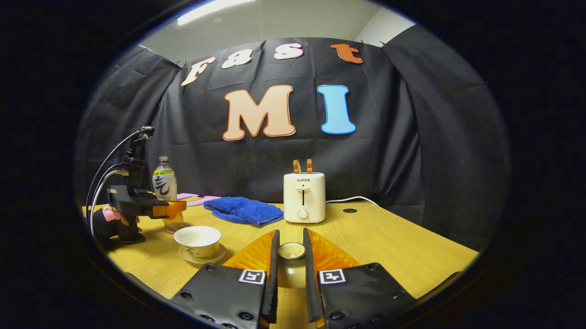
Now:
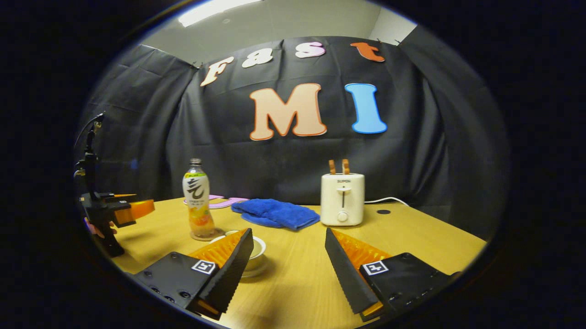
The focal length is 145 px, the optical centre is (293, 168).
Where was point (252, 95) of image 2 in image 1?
[226, 96]
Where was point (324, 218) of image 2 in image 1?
[286, 215]
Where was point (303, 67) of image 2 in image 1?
[279, 69]
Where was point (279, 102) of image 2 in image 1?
[252, 103]
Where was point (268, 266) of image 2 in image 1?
[225, 256]
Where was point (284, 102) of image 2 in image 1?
[257, 103]
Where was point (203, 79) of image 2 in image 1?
[184, 78]
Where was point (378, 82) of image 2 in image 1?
[352, 83]
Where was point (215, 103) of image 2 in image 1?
[193, 103]
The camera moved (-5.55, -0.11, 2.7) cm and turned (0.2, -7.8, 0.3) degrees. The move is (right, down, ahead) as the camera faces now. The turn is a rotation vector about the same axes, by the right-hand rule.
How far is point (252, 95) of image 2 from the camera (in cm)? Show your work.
In image 1: (226, 96)
Lens distortion: too large to triangulate
Estimated depth ≈ 74.3 cm
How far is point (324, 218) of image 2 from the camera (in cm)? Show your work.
In image 1: (286, 215)
Lens distortion: too large to triangulate
Estimated depth ≈ 42.4 cm
